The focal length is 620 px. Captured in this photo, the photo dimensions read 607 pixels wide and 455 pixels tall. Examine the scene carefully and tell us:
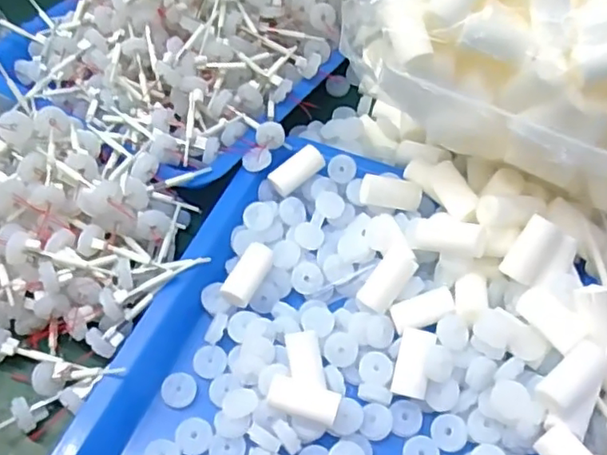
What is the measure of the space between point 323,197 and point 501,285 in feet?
0.450

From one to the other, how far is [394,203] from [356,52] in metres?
0.108

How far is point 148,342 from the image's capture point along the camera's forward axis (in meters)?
0.376

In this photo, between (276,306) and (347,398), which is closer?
(347,398)

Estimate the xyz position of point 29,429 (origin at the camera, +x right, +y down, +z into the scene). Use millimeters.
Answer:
(-161, 119, 367)

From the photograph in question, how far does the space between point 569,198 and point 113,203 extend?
289 millimetres

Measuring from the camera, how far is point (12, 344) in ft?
1.290

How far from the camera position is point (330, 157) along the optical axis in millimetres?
461

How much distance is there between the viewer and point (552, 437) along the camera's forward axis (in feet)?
1.043

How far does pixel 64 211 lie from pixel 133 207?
1.79 inches

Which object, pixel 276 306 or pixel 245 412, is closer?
pixel 245 412

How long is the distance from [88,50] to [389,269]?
0.291m

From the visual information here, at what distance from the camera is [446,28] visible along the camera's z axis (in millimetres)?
338

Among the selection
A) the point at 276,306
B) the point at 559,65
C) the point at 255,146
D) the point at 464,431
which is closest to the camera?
the point at 559,65

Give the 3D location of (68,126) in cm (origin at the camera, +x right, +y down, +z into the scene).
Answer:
(-16.7, -7.2, 44.2)

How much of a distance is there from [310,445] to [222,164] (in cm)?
20.6

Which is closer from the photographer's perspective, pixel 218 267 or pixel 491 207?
pixel 491 207

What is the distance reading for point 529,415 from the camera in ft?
1.108

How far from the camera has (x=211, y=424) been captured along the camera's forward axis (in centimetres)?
36.5

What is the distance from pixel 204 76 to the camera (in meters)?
0.475

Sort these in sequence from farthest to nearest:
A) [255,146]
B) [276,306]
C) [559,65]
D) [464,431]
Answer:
[255,146], [276,306], [464,431], [559,65]

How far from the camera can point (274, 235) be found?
17.33 inches

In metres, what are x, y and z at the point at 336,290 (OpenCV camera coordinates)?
(0.022, 0.043, 0.423)
